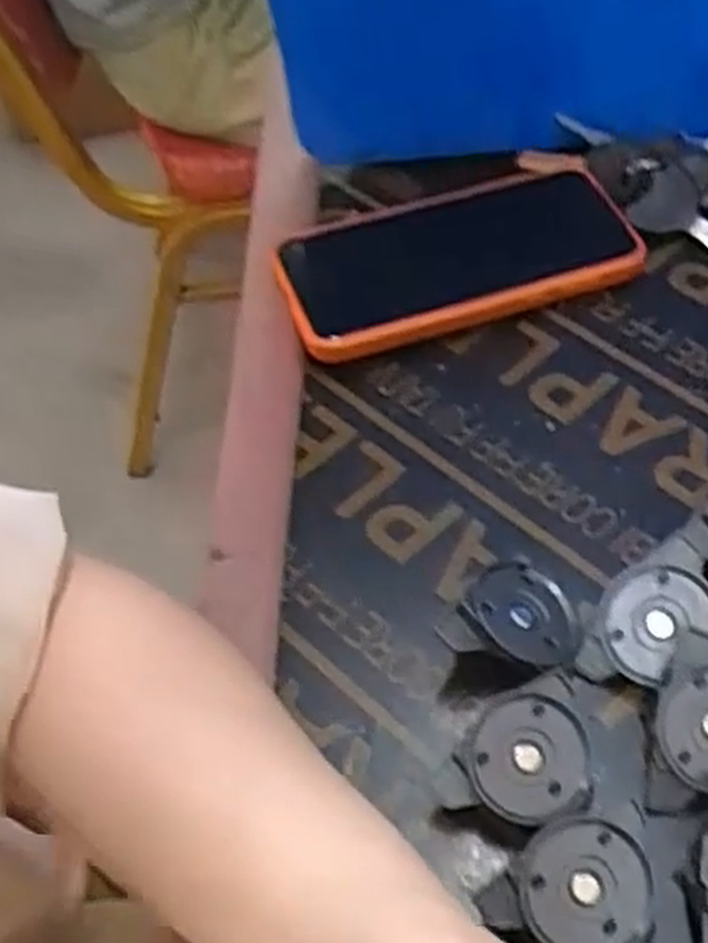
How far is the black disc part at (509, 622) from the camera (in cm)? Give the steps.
Endpoints: (439, 627), (580, 626)
True size ≈ 5.1 cm
Size in the image = √((580 − 439)² + (627 − 626)²) = 141 px
Focal length ≈ 1030 px
Distance from the camera = focal length × true size ÷ size in the image = 1030 × 5.1 ÷ 141 = 37.3 cm
